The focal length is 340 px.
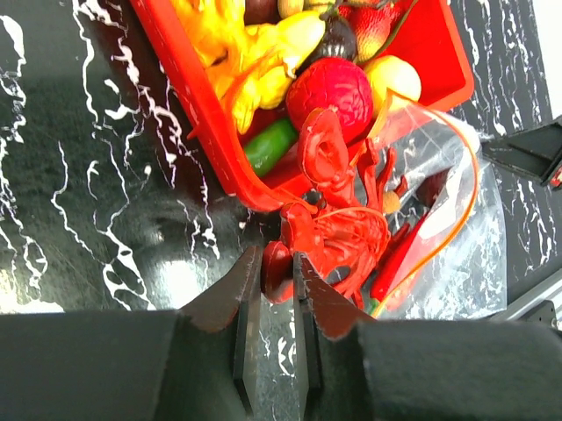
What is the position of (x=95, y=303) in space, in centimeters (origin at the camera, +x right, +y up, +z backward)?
(-13.5, -6.5, -24.5)

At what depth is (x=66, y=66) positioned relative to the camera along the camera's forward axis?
24.4 cm

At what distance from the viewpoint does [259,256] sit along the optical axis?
129 millimetres

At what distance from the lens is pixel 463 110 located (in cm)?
47.4

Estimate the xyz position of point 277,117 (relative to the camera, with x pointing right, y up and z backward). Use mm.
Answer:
(-5, 89, -315)

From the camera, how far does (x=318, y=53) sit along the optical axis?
0.910ft

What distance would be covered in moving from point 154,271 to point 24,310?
0.281ft

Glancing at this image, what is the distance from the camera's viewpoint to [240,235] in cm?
30.3

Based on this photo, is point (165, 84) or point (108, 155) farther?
point (165, 84)

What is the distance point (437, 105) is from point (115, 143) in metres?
0.286

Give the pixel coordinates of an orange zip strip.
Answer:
[475,176]

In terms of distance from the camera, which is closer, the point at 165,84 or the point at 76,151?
the point at 76,151

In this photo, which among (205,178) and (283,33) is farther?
(205,178)

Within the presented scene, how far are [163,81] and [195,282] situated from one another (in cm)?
16.7

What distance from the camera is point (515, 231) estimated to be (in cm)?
52.4

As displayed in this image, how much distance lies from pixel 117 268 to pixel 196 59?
15.9 cm

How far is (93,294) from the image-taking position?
0.804ft

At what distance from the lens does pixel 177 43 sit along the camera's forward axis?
0.206 meters
